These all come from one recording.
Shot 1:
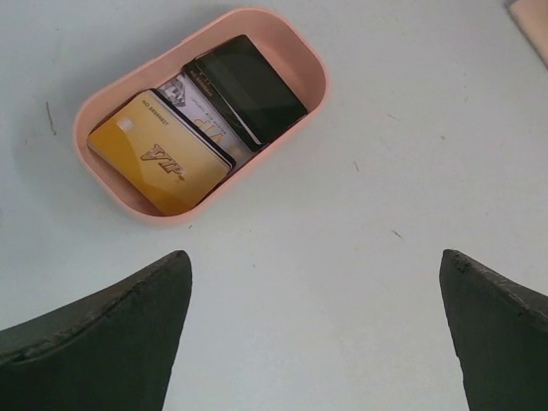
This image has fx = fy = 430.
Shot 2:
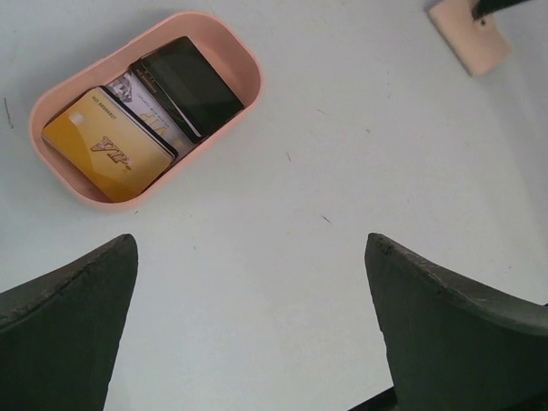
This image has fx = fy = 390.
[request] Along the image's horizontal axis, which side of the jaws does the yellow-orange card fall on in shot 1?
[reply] left
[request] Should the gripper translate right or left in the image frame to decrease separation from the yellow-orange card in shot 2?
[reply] left
